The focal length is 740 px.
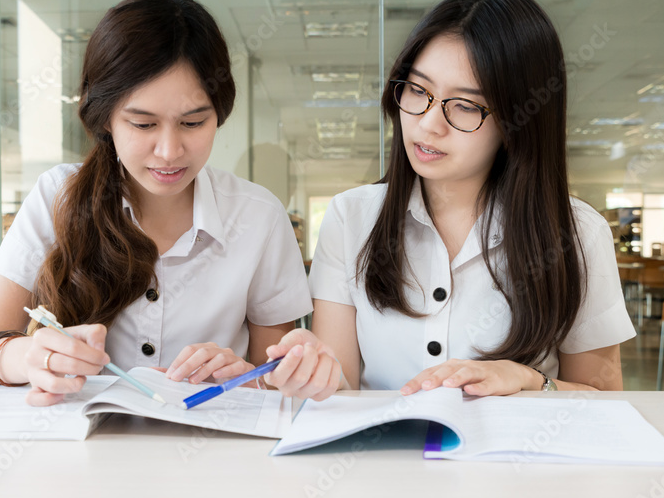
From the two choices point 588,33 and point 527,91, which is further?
point 588,33

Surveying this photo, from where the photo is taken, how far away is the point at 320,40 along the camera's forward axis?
2768 millimetres

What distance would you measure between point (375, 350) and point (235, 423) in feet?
1.78

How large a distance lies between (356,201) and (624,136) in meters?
1.86

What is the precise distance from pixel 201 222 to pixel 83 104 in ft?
0.94

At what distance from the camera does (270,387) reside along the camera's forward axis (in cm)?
128

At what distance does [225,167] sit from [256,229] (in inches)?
58.1

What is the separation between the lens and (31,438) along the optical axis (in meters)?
0.78

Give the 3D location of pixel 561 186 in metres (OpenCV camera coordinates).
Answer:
(0.41, -0.11, 1.35)

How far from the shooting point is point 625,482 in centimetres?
69

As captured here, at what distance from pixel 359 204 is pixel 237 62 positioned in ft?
4.97

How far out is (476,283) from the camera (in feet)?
4.37

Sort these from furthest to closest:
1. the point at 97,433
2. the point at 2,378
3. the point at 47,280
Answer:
the point at 47,280
the point at 2,378
the point at 97,433

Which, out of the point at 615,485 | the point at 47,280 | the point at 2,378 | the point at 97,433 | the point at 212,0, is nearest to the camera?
the point at 615,485

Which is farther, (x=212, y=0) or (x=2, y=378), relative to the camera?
(x=212, y=0)

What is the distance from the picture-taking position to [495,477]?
0.70m

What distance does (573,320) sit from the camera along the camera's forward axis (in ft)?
4.29

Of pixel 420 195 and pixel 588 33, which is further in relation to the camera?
pixel 588 33

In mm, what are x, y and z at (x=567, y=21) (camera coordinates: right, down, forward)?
(860, -833, 2793)

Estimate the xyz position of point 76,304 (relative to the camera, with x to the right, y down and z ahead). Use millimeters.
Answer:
(-441, 96, 1241)

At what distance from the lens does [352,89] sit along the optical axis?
2.80 m

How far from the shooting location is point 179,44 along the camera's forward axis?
1.21 meters

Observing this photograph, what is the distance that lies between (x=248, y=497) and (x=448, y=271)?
772 mm
